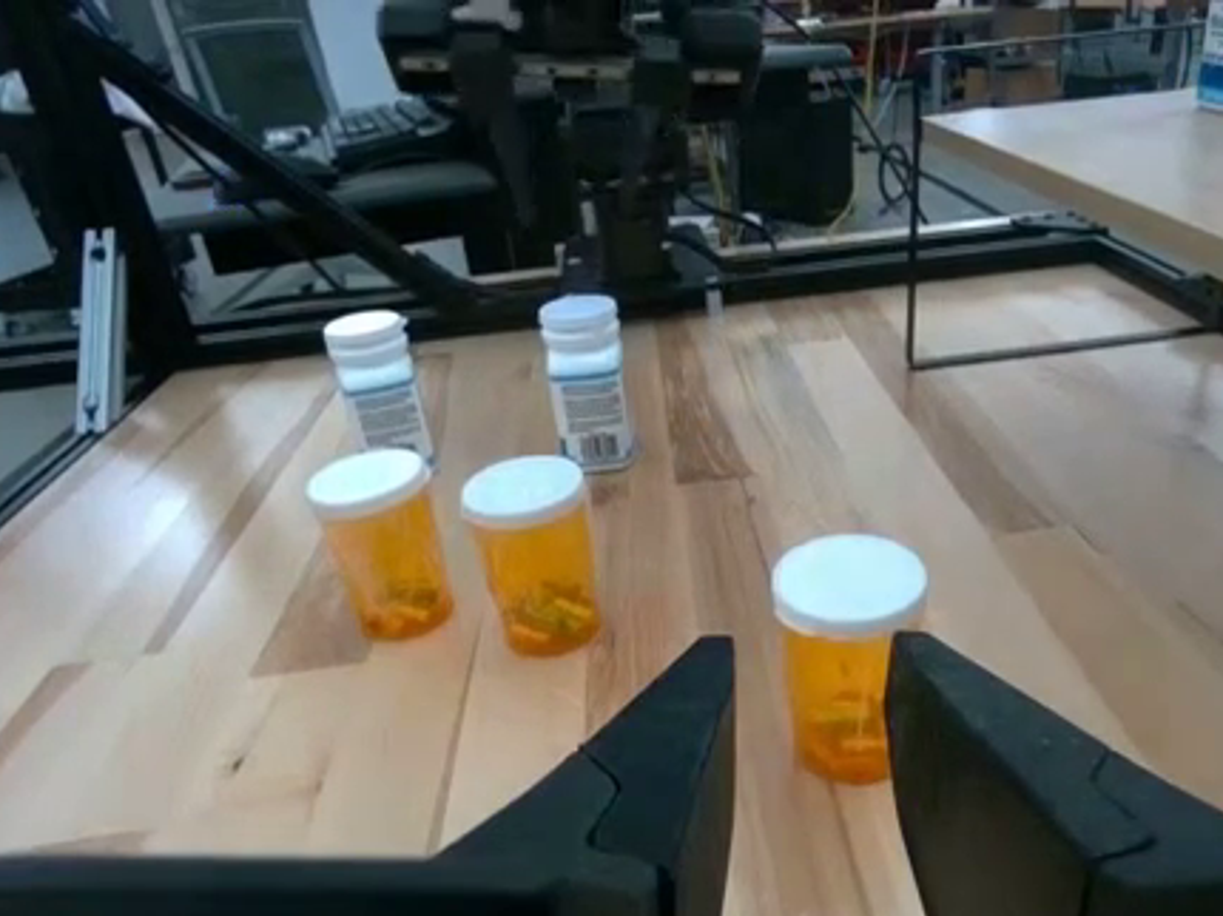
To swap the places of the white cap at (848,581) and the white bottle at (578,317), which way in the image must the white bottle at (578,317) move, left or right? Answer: Right
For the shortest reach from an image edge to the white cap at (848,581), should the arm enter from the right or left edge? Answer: Right
